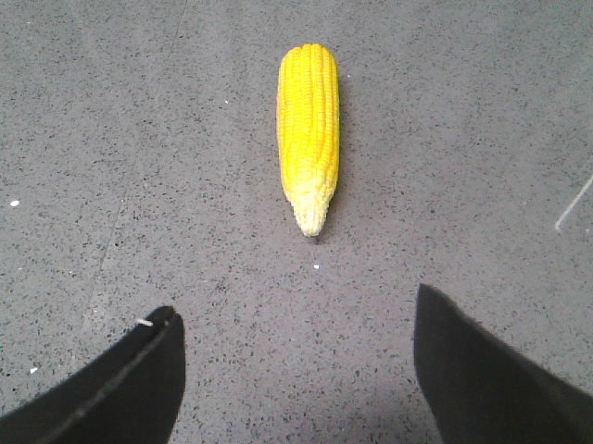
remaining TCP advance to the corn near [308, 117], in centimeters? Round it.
25

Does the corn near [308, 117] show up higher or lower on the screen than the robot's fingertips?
higher

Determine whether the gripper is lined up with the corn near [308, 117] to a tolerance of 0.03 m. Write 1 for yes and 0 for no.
1

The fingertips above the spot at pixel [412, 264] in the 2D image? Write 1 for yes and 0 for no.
0

